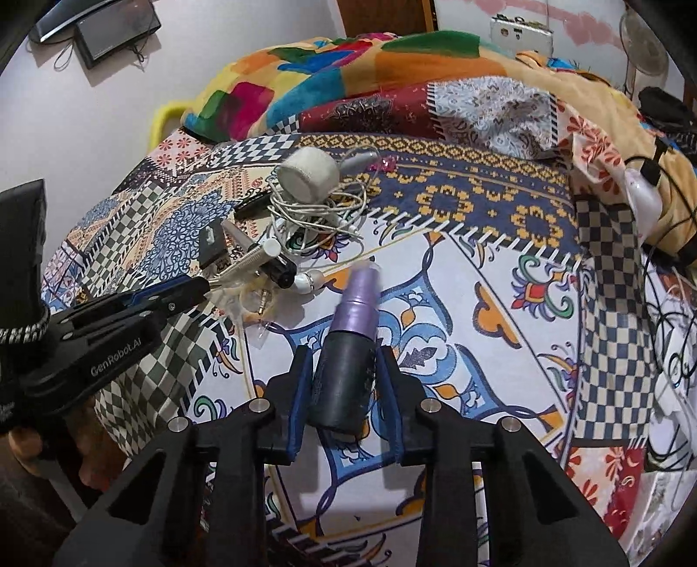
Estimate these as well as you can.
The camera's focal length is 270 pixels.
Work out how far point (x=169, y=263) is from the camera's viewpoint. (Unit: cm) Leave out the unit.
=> 22.0
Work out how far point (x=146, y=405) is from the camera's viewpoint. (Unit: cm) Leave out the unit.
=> 14.5
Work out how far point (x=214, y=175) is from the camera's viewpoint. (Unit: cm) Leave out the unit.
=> 30.0
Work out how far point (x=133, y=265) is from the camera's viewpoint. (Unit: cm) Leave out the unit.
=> 24.5
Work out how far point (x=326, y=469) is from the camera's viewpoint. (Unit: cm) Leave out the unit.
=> 10.8
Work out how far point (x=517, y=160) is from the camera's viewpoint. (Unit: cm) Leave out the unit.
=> 19.3
